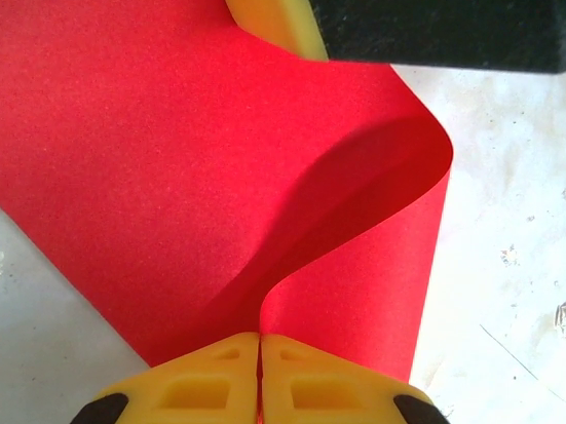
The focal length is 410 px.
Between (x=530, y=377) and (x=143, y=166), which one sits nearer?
(x=143, y=166)

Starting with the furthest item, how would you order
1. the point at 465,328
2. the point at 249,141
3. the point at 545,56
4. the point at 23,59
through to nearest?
the point at 465,328 → the point at 249,141 → the point at 23,59 → the point at 545,56

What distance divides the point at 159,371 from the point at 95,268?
28 millimetres

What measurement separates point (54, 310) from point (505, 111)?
14.1 cm

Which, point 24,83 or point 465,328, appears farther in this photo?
point 465,328

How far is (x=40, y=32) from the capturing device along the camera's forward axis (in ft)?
0.250

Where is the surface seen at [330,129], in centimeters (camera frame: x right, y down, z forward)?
(1.2, -2.1, 10.6)

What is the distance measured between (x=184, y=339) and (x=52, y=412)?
0.102 ft

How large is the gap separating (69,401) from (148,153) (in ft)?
0.187

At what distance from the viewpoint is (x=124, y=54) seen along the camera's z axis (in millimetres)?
83

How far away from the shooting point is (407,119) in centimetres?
11.5

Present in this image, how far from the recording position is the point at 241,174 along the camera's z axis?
0.097 metres

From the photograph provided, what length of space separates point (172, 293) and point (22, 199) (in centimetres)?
3.7

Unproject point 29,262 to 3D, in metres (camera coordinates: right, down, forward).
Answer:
(-0.052, 0.010, 0.080)

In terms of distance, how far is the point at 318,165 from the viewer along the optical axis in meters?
0.105

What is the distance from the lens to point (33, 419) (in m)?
0.083

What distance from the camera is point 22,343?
80mm

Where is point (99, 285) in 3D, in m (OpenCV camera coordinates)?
(-0.040, 0.016, 0.085)

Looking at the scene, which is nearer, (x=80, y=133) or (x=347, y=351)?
(x=80, y=133)

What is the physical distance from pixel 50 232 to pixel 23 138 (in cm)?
2.0

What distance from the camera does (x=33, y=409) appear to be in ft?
0.270

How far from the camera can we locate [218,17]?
0.300 ft

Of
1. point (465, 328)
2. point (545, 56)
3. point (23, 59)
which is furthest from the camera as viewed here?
point (465, 328)
